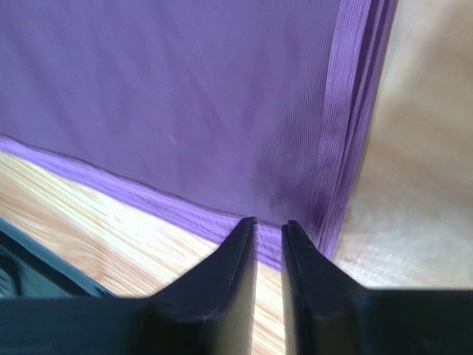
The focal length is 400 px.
Prompt: How far must the end effector move forward until its tips are level with the cloth at (172, 77)?
Response: Around 4.7 cm forward.

Prompt: How far to the left or right of where the gripper is pointing is the cloth at (172, 77)?
Response: From here, 3.7 cm left.

